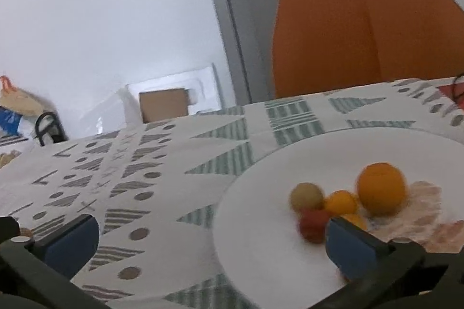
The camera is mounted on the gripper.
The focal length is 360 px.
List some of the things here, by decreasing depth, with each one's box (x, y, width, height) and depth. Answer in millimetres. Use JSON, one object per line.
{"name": "cardboard box", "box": [139, 89, 50, 34], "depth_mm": 1785}
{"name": "orange fruit", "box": [289, 183, 35, 29], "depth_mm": 255}
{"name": "orange fruit", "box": [324, 190, 34, 26], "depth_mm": 235}
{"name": "orange fruit", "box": [356, 162, 51, 54], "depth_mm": 228}
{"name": "red fruit", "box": [298, 210, 34, 34], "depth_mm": 227}
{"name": "raw meat slice", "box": [371, 181, 70, 62], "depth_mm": 200}

